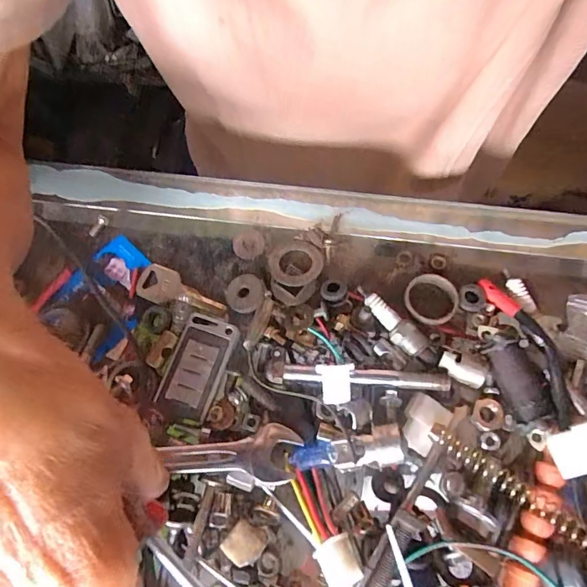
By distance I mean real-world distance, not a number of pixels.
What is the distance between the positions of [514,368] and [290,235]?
0.150 meters

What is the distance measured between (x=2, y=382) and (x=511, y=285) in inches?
10.02

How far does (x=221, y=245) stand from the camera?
0.300 meters

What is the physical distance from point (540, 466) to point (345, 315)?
0.419 ft

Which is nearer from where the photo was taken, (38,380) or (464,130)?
(38,380)

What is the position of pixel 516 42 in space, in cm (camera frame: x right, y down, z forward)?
(11.4, -12.8, 23.8)

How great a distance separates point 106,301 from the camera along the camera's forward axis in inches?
11.29

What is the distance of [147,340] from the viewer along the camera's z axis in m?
0.280

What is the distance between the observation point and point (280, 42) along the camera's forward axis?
26.7 centimetres

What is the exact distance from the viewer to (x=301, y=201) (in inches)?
12.24

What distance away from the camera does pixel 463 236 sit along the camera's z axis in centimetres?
30.0

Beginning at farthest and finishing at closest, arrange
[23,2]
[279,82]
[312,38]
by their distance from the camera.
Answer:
[279,82]
[312,38]
[23,2]

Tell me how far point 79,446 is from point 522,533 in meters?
0.215

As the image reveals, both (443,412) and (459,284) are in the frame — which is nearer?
(443,412)

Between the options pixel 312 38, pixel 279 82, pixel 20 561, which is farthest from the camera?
pixel 279 82

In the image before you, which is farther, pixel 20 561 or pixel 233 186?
pixel 233 186

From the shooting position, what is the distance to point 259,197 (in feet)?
1.028

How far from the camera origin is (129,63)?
0.967 meters

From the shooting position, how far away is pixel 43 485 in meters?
0.135

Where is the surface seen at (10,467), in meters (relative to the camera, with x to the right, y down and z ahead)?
(-0.080, 0.049, 0.131)

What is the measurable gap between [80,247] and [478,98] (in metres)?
0.258

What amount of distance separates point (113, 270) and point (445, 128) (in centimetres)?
22.4

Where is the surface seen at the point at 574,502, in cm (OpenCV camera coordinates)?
(13.8, 10.3, 23.0)
